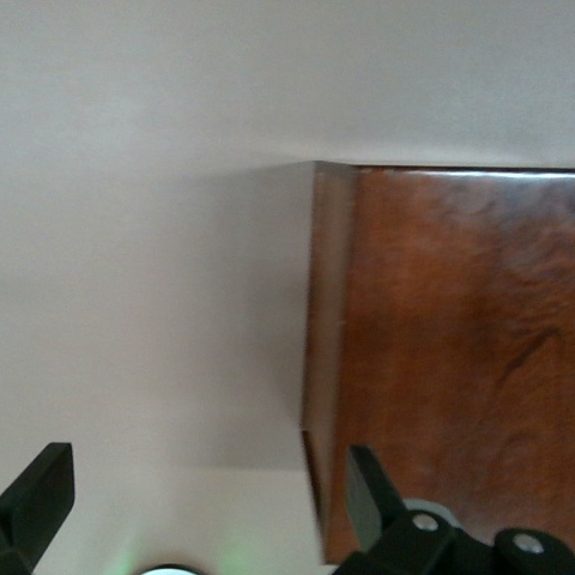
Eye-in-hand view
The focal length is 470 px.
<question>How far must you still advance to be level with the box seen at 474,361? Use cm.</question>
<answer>18.7 cm</answer>
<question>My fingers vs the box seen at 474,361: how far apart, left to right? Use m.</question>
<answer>0.190 m right</answer>
